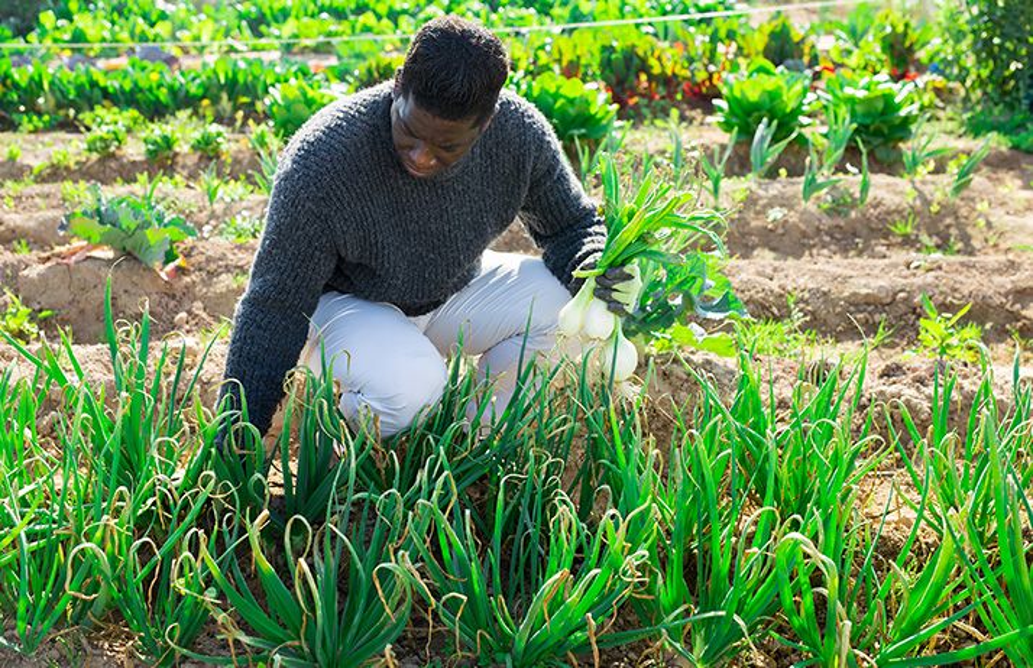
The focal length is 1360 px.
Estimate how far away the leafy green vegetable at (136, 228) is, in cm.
388.3
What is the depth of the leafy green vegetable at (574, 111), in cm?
485.5
